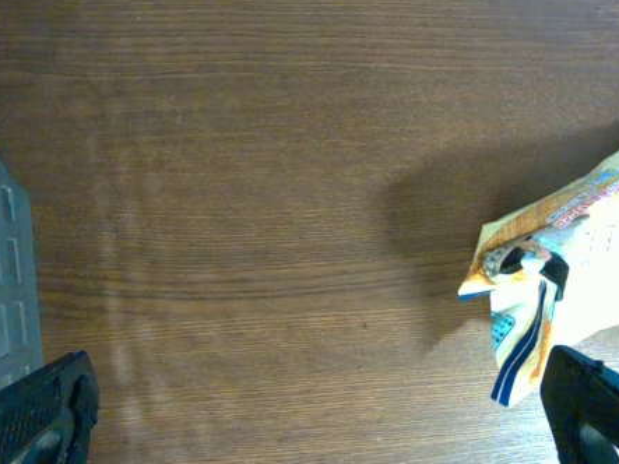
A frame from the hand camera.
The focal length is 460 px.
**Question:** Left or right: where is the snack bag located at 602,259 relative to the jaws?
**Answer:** right

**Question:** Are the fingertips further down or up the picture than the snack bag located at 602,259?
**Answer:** down

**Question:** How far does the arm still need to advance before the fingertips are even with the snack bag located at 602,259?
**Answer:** ~7.3 in

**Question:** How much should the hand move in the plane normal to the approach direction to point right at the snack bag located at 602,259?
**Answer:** right 7.3 in / down 3.4 in

